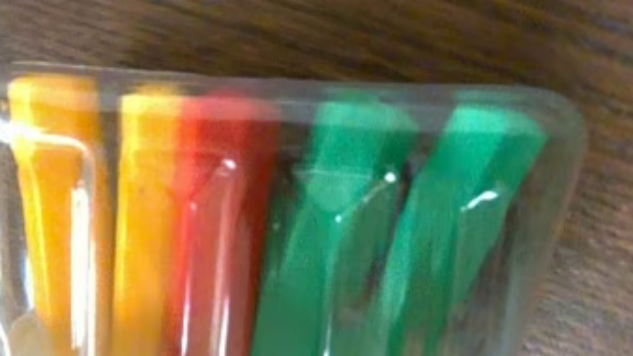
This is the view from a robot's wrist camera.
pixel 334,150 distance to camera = 8 cm
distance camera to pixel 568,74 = 9 cm
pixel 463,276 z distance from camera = 9 cm
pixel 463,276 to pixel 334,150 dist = 3 cm
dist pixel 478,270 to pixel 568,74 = 3 cm
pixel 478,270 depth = 9 cm
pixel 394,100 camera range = 9 cm
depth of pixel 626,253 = 10 cm
